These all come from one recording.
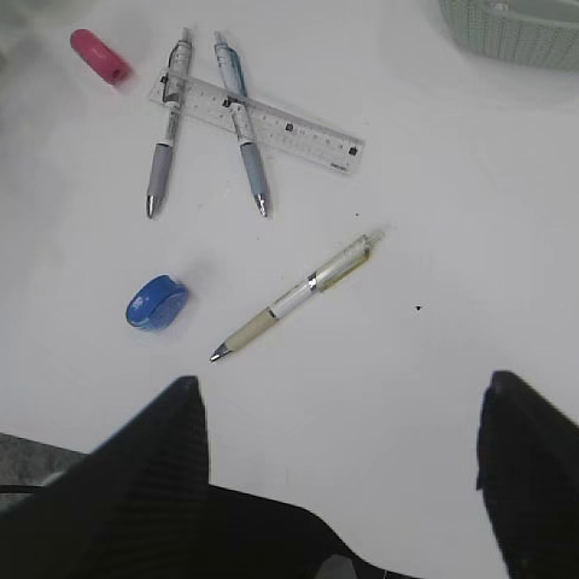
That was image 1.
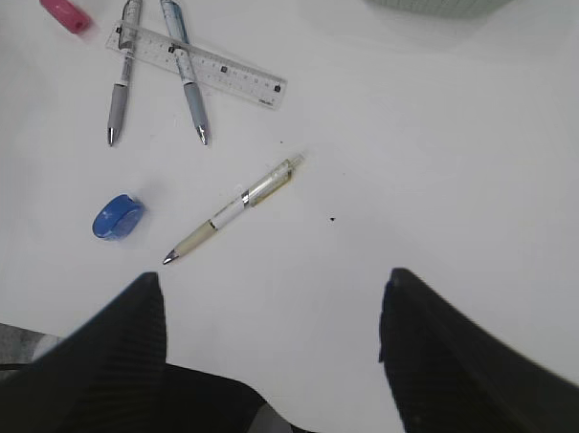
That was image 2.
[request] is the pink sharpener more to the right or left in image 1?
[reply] Left
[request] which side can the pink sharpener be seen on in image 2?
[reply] Left
